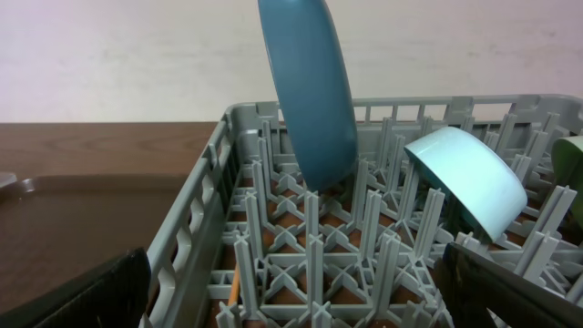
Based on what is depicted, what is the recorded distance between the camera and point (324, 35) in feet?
0.667

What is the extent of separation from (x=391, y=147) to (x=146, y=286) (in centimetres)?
39.7

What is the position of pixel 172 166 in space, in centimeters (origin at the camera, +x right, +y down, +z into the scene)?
(-18.6, 0.6, 47.3)

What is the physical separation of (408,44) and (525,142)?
9.71 inches

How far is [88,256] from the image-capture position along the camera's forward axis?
1.041 ft

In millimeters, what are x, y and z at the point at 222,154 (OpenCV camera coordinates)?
(-81, -10, 362)

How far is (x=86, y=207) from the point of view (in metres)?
0.390

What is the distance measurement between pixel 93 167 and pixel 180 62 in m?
0.244

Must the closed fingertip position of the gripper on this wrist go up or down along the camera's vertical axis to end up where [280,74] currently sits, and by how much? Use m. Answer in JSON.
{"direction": "up", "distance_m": 0.092}

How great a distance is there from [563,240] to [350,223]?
0.219 m

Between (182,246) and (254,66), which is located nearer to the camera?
(182,246)

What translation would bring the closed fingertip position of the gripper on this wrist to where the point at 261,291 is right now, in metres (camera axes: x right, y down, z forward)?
(-0.024, 0.080, 0.169)

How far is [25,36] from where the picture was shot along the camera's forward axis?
0.565m

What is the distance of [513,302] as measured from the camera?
2.45 inches

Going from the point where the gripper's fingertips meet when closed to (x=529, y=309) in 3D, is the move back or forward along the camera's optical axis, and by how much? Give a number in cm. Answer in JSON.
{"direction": "back", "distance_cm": 3.6}

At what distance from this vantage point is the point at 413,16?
0.504 m

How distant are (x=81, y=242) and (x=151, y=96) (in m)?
0.354

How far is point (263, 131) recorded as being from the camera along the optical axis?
404mm

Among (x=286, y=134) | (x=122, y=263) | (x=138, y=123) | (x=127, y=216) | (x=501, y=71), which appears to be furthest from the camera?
(x=138, y=123)

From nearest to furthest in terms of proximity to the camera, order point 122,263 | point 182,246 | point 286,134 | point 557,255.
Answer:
point 122,263 → point 182,246 → point 557,255 → point 286,134

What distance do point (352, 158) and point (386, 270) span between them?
0.090m

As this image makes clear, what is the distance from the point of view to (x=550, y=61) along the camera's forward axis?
20.72 inches

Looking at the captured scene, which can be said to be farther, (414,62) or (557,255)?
(414,62)

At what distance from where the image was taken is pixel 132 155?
0.508 metres

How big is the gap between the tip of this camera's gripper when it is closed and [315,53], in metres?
0.149

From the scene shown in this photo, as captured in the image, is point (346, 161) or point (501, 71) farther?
point (501, 71)

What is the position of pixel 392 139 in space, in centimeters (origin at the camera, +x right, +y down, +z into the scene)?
(15.2, -3.3, 43.3)
